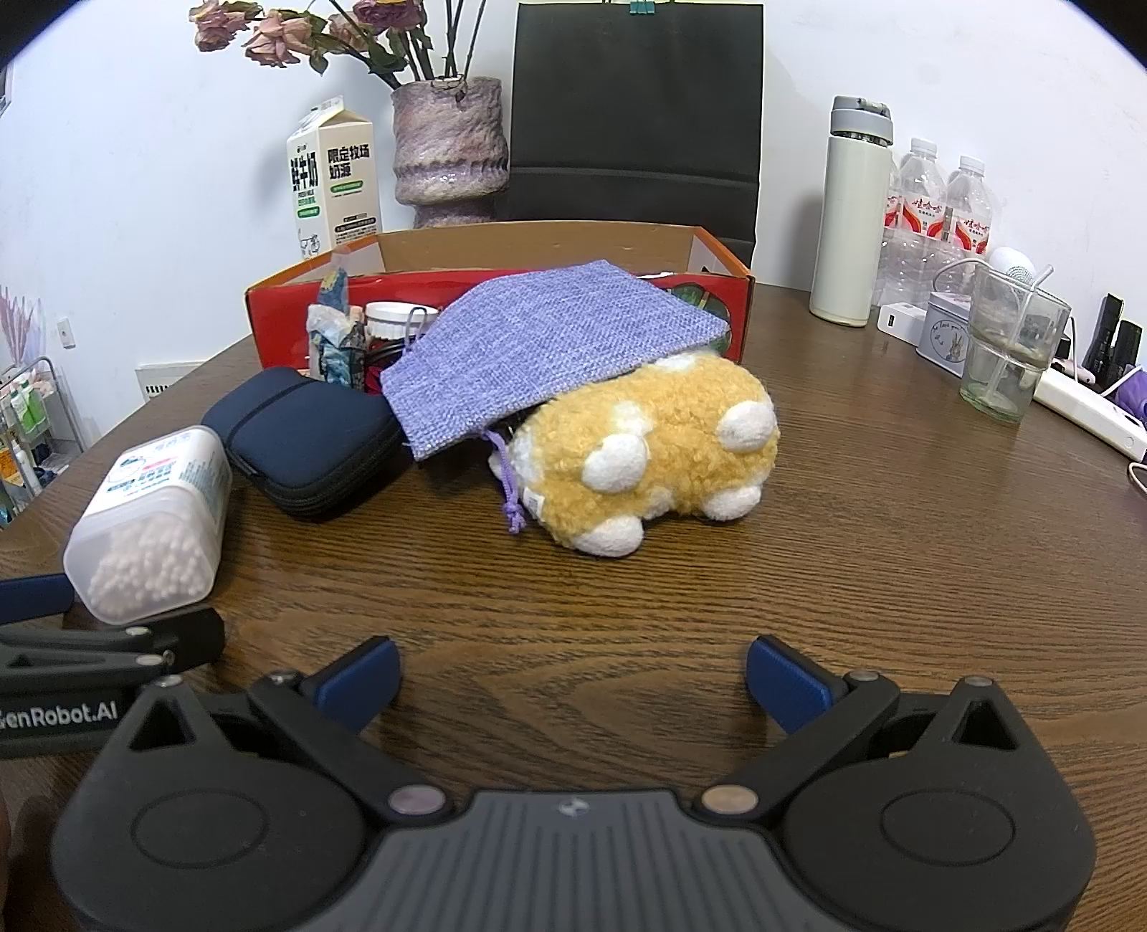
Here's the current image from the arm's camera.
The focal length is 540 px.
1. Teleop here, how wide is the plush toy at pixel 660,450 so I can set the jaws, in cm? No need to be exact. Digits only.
5
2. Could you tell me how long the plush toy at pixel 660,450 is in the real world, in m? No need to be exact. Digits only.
0.10
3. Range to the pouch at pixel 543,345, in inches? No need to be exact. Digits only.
8
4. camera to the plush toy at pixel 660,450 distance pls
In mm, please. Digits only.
177
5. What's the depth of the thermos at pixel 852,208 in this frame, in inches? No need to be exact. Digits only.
15
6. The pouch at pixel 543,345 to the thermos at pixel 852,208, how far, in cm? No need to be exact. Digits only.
39
